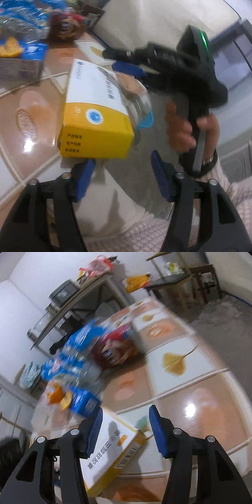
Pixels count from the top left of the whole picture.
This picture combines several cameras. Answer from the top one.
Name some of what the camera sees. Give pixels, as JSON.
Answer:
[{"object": "tiled table", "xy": [17, 120]}]

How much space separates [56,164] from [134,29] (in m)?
1.665

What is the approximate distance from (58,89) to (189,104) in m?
0.166

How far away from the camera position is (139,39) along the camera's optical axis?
3.923ft

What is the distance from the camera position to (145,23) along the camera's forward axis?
106.2 centimetres

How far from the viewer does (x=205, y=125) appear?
4.98 inches

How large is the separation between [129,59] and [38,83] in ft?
0.372

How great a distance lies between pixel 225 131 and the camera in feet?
4.050

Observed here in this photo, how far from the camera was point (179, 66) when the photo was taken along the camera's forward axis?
0.319 feet

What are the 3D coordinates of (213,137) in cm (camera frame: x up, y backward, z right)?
(-1.6, -12.9, 12.0)

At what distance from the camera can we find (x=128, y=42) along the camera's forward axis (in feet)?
4.174

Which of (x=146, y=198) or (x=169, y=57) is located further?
(x=146, y=198)

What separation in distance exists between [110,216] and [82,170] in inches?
2.52

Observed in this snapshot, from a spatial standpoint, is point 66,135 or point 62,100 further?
point 62,100

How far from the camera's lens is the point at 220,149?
1.220 m

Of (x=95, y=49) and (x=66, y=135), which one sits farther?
(x=95, y=49)

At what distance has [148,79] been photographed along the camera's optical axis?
176mm

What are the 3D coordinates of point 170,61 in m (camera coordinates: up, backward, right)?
(0.062, -0.097, 0.043)
